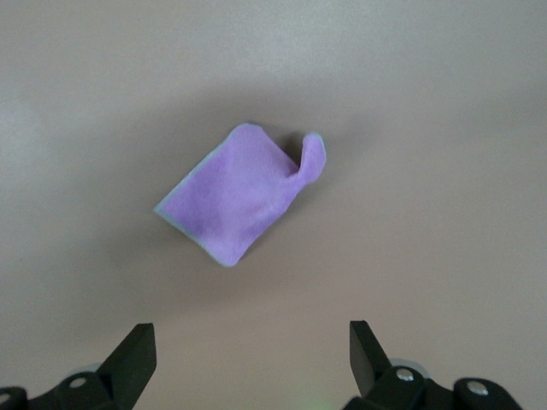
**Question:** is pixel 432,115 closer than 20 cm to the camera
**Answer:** No

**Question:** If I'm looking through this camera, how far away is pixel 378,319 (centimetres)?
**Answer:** Looks like 48.1 cm.

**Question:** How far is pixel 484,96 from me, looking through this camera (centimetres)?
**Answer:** Pixel 484,96 sits about 37.0 cm away.

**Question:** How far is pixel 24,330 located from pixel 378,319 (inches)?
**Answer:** Looks like 20.0 in.

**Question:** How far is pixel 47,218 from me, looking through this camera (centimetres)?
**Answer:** Pixel 47,218 sits about 40.7 cm away.

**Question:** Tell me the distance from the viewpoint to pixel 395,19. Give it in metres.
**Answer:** 0.340 m or so.

